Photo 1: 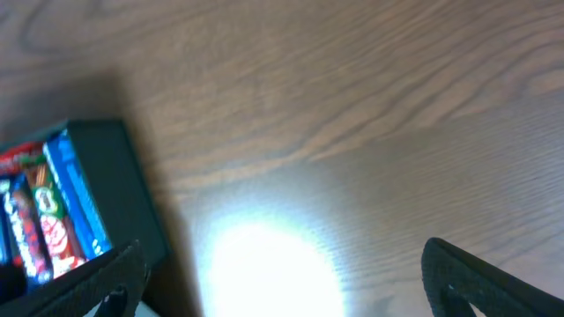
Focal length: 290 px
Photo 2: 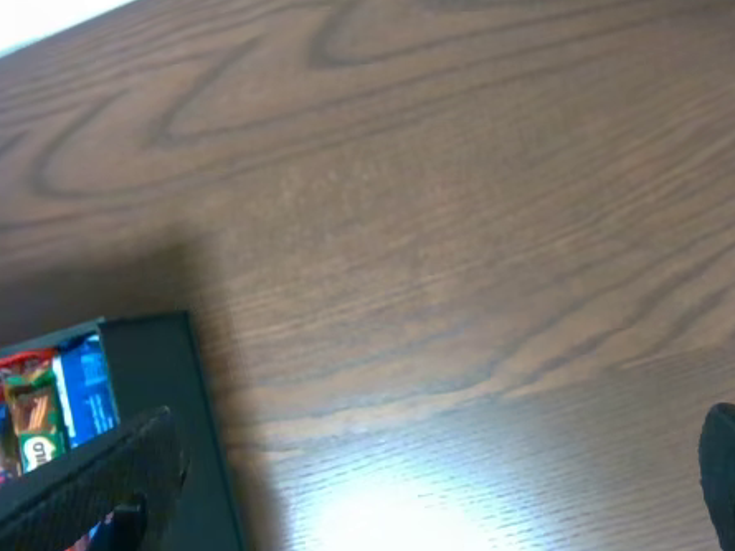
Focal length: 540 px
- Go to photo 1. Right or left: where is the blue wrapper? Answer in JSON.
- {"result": "left"}
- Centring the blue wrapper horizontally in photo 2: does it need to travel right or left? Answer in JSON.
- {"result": "right"}
